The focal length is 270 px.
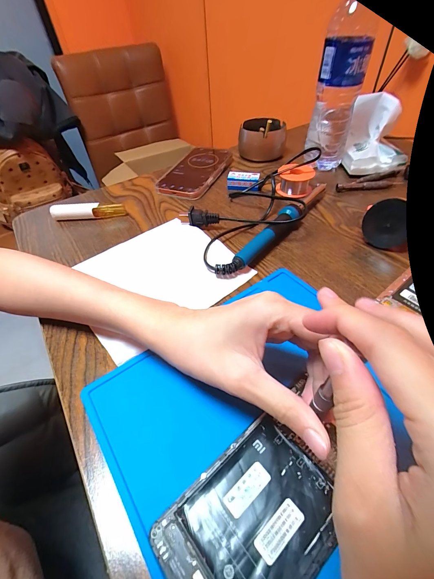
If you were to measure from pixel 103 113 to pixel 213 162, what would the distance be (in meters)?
0.841

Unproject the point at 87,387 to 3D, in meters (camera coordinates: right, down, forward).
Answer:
(-0.104, 0.078, 0.218)

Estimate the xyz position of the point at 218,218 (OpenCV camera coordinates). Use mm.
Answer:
(2, -91, 347)

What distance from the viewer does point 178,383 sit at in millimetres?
219

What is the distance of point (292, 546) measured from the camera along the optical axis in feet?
0.486

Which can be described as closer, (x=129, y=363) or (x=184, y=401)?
(x=184, y=401)

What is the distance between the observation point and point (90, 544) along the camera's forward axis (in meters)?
0.336

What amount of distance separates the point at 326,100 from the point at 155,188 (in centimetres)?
28.6

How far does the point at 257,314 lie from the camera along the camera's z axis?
0.504 ft

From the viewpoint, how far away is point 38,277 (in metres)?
0.238

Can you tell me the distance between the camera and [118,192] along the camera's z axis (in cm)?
45.2

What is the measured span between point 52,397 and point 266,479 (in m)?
0.395

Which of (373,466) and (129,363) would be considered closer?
(373,466)

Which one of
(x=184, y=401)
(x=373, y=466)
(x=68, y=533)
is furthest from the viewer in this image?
(x=68, y=533)

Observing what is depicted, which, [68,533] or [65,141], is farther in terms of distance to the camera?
[65,141]

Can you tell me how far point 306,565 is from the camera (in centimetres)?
14.3

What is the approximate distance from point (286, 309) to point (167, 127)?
1.280 m

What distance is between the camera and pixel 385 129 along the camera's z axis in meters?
0.421

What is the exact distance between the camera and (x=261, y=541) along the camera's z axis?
5.92 inches

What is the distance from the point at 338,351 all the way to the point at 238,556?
132mm

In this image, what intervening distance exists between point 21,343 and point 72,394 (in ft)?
4.013

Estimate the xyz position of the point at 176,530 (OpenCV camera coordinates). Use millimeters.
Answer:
(-23, 137, 155)

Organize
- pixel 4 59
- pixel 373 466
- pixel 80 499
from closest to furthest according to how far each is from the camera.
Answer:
pixel 373 466 → pixel 80 499 → pixel 4 59
